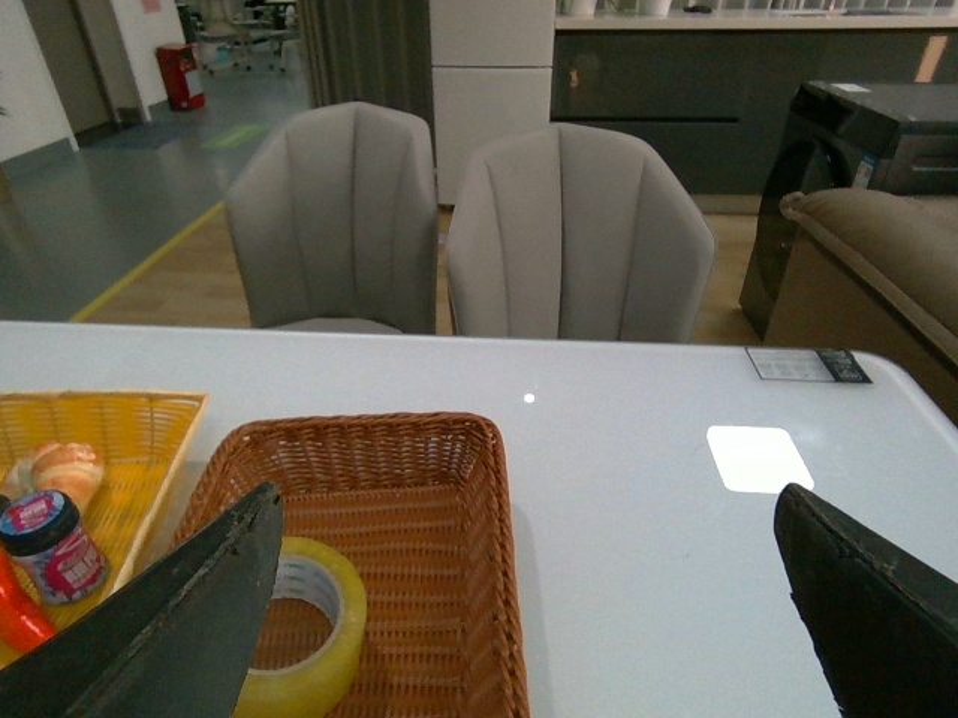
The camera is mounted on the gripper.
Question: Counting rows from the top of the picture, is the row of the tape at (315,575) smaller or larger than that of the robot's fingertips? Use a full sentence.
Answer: The row number is larger for the tape at (315,575).

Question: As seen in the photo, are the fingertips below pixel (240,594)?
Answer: No.

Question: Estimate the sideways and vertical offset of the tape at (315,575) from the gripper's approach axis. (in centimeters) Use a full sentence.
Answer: Aligning the claw with the tape at (315,575) in the gripper frame takes 12.4 cm left and 26.7 cm down.

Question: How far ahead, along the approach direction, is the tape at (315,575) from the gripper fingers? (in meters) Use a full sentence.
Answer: The axial distance from the jaws to the tape at (315,575) is 0.212 m.

